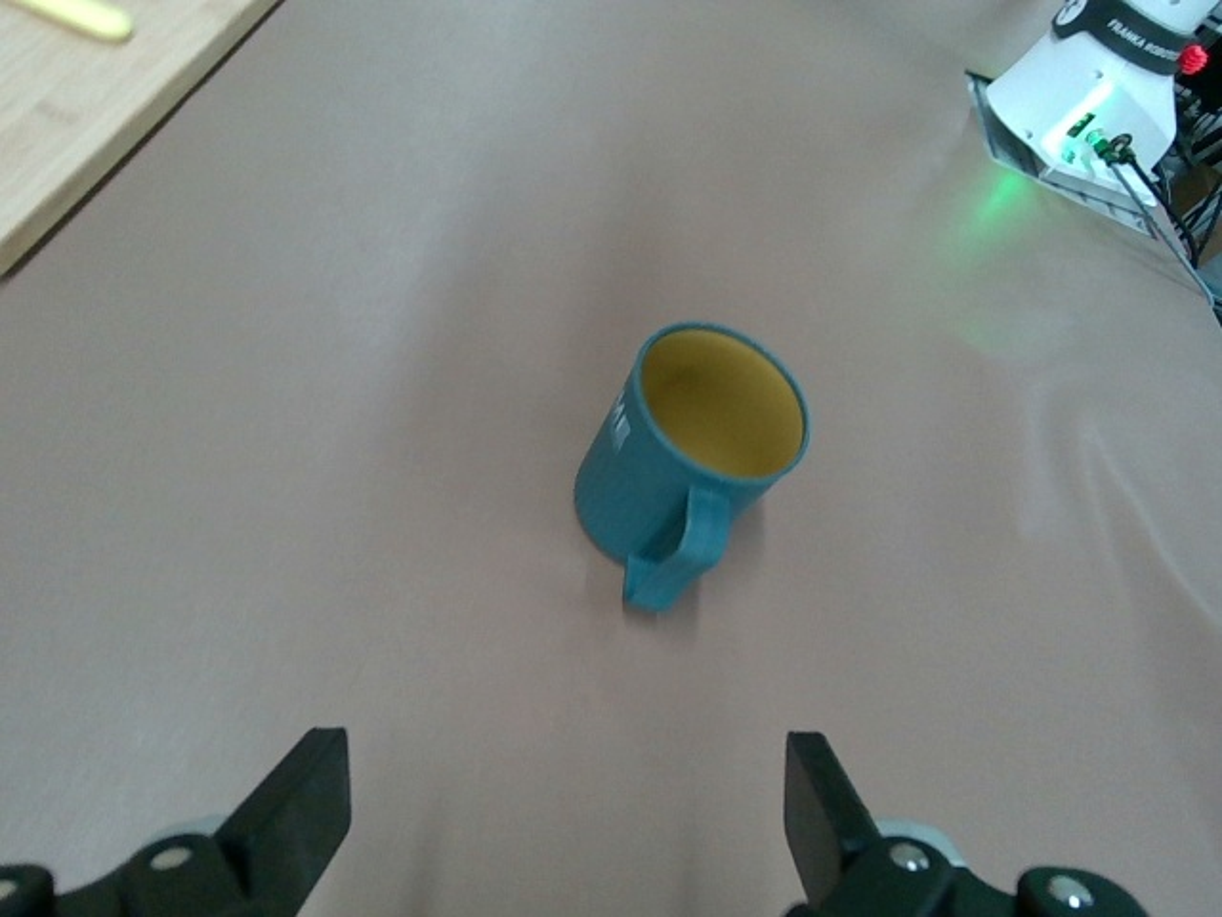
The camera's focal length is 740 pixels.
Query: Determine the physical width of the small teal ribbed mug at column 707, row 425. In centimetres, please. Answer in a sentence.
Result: Measured across, the small teal ribbed mug at column 707, row 425 comes to 7 centimetres.
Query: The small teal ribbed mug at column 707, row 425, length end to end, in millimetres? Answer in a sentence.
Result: The physical length of the small teal ribbed mug at column 707, row 425 comes to roughly 116 millimetres.
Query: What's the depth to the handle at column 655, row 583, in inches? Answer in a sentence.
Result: The handle at column 655, row 583 is at a depth of 12 inches.
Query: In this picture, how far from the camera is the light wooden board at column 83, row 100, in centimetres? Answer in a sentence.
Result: The light wooden board at column 83, row 100 has a depth from the camera of 37 centimetres.
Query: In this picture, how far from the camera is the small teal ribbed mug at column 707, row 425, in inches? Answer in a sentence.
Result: Relative to the camera, the small teal ribbed mug at column 707, row 425 sits at a depth of 14 inches.
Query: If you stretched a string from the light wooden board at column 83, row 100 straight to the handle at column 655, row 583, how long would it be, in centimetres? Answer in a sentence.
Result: The light wooden board at column 83, row 100 and the handle at column 655, row 583 sit about 38 centimetres from each other.
